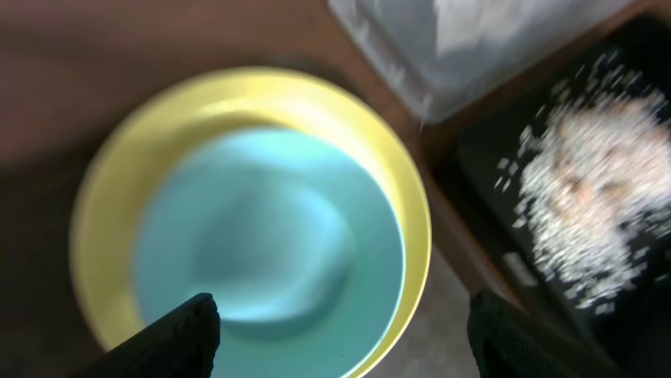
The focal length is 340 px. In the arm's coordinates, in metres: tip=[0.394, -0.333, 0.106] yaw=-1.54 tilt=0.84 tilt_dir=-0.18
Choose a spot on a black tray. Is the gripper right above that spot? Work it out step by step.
Black tray: pixel (634, 48)
Going straight down, the gripper lands at: (293, 312)
Gap right in the picture ≈ 0.302 m
Gap up in the picture ≈ 0.232 m
Picture right, in the arm's axes = (cos(yaw), sin(yaw)) = (cos(-1.54), sin(-1.54)) = (0.031, -1.000)
Picture up, in the arm's axes = (-sin(yaw), cos(yaw)) = (1.000, 0.031)
Move = gap right * picture right + gap up * picture up = 0.302 * (0.031, -1.000) + 0.232 * (1.000, 0.031) = (0.241, -0.295) m
New position = tip + move = (0.394, -0.333) + (0.241, -0.295) = (0.635, -0.628) m
Length of the move = sqrt(0.241^2 + (-0.295)^2) = 0.381 m
Lined up (within 0.02 m)? 0.381 >= 0.02, so no
